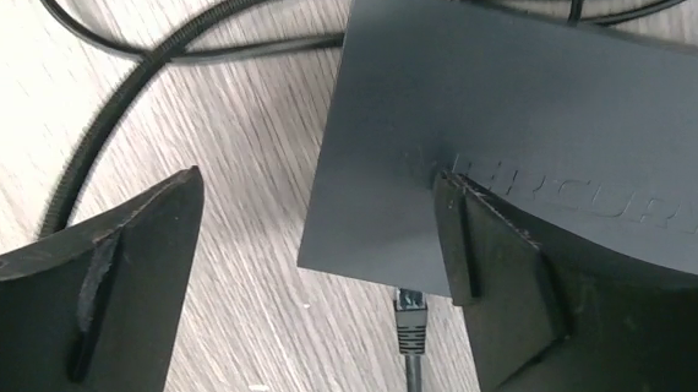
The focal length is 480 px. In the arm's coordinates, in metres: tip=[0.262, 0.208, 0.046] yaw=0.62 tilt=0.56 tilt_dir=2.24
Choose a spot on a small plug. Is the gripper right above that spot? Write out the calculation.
Small plug: at (410, 308)
Where the gripper would land: (321, 165)
Offset right in the image ≈ 0.036 m
Offset up in the image ≈ -0.070 m
Image right, in the arm's axes = (cos(yaw), sin(yaw)) = (cos(0.62), sin(0.62)) = (0.814, 0.581)
Image up, in the arm's axes = (-sin(yaw), cos(yaw)) = (-0.581, 0.814)
Move = offset right × image right + offset up × image up = 0.036 × (0.814, 0.581) + (-0.070) × (-0.581, 0.814) = (0.070, -0.036) m
Goal = tip + move = (0.262, 0.208) + (0.070, -0.036) = (0.332, 0.172) m
Distance to move = √(0.070² + (-0.036)²) = 0.079 m
Lined up (within 0.02 m)? 0.079 ≥ 0.02, so no
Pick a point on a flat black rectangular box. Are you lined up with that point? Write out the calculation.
Flat black rectangular box: at (511, 102)
Where the gripper would land: (321, 165)
Offset right in the image ≈ 0.060 m
Offset up in the image ≈ 0.024 m
Image right, in the arm's axes = (cos(yaw), sin(yaw)) = (cos(0.62), sin(0.62)) = (0.814, 0.581)
Image up, in the arm's axes = (-sin(yaw), cos(yaw)) = (-0.581, 0.814)
Move = offset right × image right + offset up × image up = 0.060 × (0.814, 0.581) + 0.024 × (-0.581, 0.814) = (0.035, 0.054) m
Goal = tip + move = (0.262, 0.208) + (0.035, 0.054) = (0.297, 0.262) m
Distance to move = √(0.035² + 0.054²) = 0.064 m
Lined up (within 0.02 m)? 0.064 ≥ 0.02, so no
